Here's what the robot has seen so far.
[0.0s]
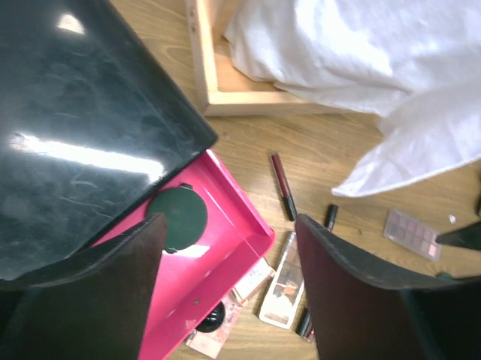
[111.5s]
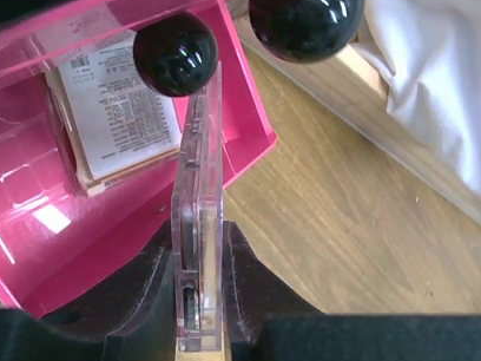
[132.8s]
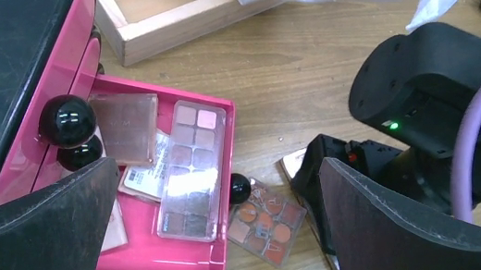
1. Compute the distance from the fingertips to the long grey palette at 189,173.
19.6 cm
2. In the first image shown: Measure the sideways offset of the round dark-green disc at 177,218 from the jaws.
left: 4.8 cm
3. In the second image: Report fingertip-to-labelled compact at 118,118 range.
10.1 cm
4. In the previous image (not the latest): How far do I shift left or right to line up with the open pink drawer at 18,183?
left: 8.5 cm
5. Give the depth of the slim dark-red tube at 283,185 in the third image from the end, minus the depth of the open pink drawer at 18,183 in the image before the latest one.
21.6 cm
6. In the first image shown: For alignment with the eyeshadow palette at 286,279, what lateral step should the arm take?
right: 6.9 cm
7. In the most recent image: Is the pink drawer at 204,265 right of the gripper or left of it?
left
